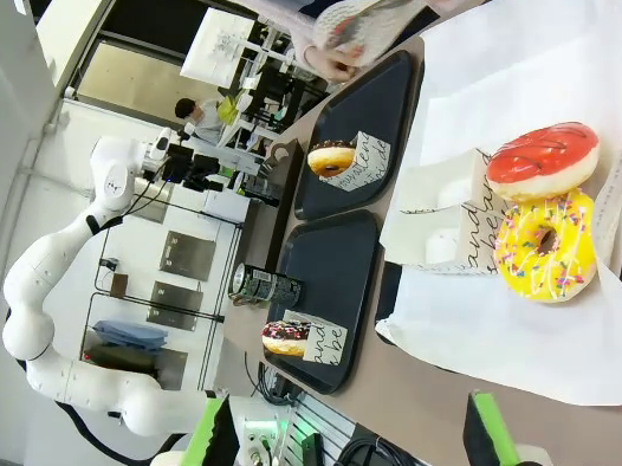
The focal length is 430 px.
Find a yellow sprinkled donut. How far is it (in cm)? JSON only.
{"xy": [544, 256], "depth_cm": 28.6}
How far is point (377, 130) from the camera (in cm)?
64.0
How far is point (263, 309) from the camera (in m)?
0.907
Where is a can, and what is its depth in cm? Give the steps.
Pixel: (253, 285)
Edge pixels: (232, 279), (298, 295)
Apparent span = sqrt((298 - 232)**2 + (295 - 279)**2) = 68 px
True span ~ 11.7 cm
Distance from the camera = focal length * true span / apparent span = 430 * 11.7 / 68 = 74.0 cm
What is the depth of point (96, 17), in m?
3.170
